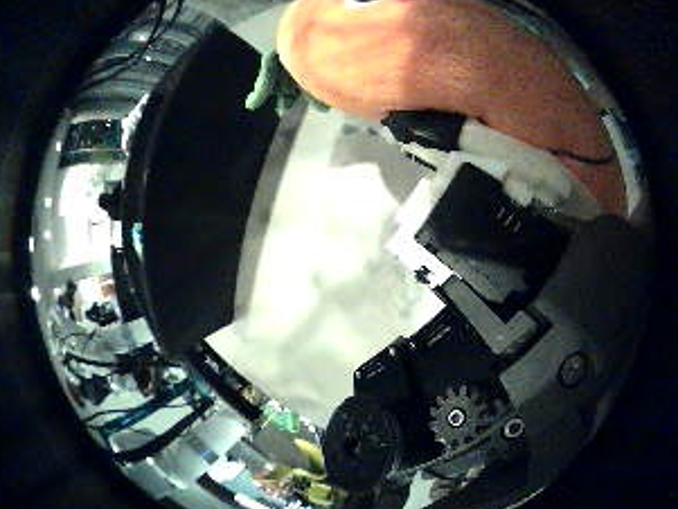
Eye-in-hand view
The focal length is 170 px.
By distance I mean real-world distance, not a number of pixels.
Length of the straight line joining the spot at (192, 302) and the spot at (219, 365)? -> 33.2 cm.
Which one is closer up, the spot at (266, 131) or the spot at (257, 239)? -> The spot at (266, 131).
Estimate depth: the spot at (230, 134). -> 12.7 cm.
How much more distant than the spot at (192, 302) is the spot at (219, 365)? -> 17.9 cm.
